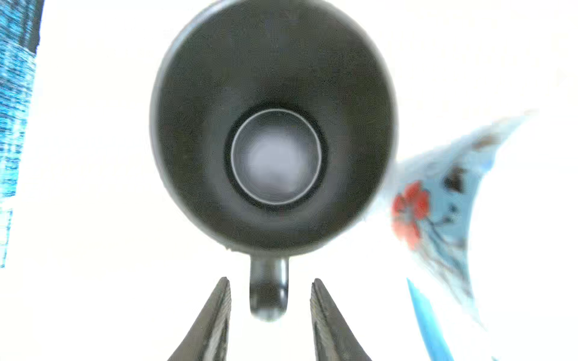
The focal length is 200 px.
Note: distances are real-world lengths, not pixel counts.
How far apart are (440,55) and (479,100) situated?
0.151ft

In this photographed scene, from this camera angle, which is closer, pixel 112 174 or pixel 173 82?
pixel 173 82

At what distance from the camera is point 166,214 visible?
159 mm

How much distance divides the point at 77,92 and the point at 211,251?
16.3cm

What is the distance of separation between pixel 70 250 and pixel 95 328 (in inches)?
2.37

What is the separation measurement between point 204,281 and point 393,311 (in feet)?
0.48

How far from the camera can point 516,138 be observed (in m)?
0.06

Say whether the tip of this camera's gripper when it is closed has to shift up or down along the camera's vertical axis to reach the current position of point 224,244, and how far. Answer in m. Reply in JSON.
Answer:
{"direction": "up", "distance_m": 0.031}

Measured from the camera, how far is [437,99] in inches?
6.36

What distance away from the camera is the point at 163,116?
2.76 inches

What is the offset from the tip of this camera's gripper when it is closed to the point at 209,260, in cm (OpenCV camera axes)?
(-5.2, 1.1, 6.2)

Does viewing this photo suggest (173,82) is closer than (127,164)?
Yes

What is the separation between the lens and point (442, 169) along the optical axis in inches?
2.79

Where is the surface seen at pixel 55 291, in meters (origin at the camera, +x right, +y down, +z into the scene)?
(-0.173, 0.086, 0.157)

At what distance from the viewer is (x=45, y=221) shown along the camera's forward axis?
16.0 centimetres

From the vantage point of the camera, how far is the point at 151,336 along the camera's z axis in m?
0.15

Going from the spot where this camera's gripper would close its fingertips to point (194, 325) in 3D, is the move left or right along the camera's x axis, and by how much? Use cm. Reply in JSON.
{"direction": "left", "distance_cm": 2.7}

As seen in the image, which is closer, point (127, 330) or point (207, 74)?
point (207, 74)

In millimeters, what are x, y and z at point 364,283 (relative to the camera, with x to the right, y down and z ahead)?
(67, 78, 154)

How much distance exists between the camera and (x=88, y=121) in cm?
16.3

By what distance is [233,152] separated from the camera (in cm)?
14.2

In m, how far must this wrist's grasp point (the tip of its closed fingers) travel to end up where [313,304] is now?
0.02

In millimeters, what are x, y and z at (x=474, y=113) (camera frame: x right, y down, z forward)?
(158, -46, 161)

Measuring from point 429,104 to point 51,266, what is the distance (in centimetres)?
32.2

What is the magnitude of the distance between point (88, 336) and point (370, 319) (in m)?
0.22
